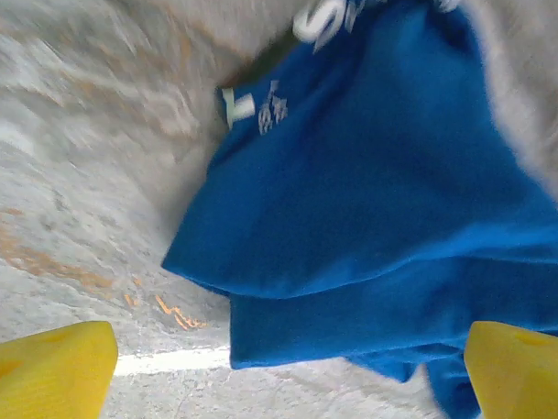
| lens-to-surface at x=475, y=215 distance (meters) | 0.127 |
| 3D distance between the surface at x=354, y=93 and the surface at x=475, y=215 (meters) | 0.078 |
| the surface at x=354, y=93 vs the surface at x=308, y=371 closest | surface at x=354, y=93 |
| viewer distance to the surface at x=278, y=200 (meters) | 0.168 |
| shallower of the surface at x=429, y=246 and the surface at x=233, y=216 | surface at x=429, y=246 |
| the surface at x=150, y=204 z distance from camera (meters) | 0.177 |
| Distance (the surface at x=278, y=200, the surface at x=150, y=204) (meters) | 0.063 |
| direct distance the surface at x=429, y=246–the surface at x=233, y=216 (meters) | 0.084 |
